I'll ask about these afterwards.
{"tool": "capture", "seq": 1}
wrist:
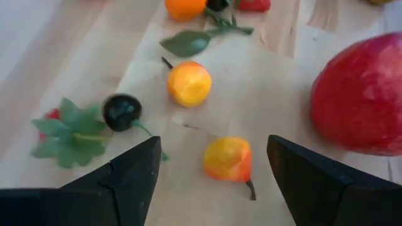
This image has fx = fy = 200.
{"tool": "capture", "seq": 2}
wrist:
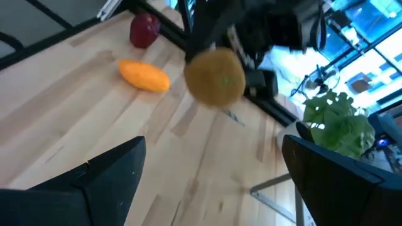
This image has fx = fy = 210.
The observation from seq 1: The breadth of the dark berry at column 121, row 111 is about 2.4 cm.
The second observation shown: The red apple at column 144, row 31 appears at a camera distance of 47.7 cm.
